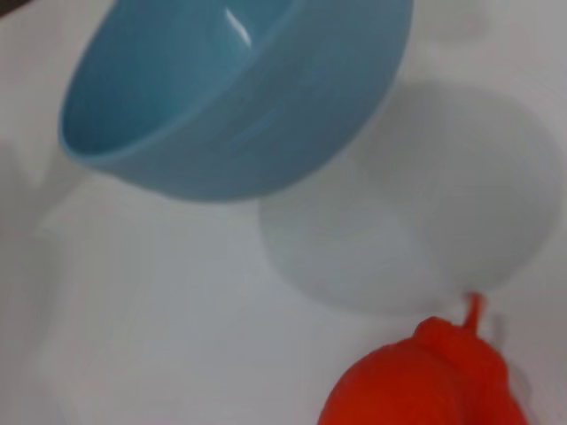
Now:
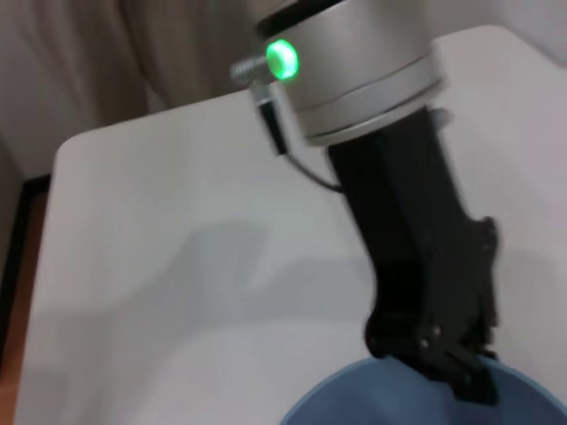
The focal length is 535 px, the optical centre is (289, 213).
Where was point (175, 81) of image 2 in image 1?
out of view
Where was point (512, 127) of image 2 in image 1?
out of view
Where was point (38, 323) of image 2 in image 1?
out of view
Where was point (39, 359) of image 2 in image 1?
out of view
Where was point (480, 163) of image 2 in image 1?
out of view
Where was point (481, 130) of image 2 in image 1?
out of view
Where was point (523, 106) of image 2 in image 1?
out of view
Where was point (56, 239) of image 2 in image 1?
out of view
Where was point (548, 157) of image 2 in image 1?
out of view
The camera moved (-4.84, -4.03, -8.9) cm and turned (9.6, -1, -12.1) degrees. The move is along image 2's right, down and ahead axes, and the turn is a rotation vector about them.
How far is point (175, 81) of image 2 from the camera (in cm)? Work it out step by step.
Match in image 1: out of view, so can't triangulate
Depth by eye: about 108.9 cm
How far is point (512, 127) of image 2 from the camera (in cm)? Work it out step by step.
Match in image 1: out of view, so can't triangulate
Depth by eye: about 52.2 cm
